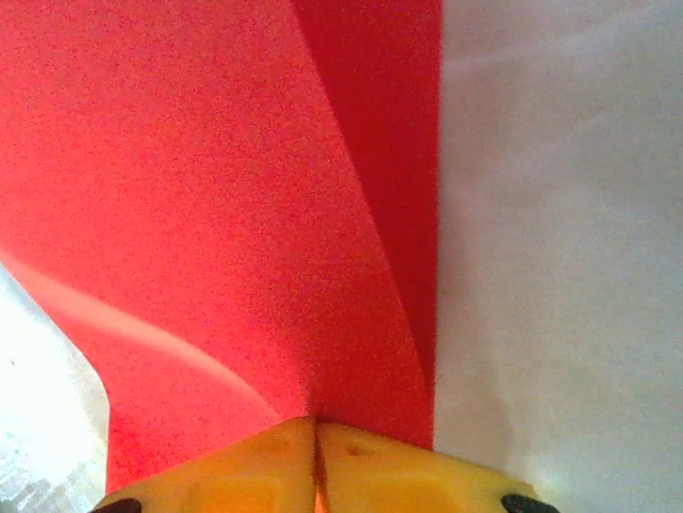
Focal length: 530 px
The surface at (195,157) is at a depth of 7.6 centimeters.
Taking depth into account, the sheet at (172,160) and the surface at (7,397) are 21.8 centimeters apart.
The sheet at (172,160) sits 7.9 centimeters from the camera.
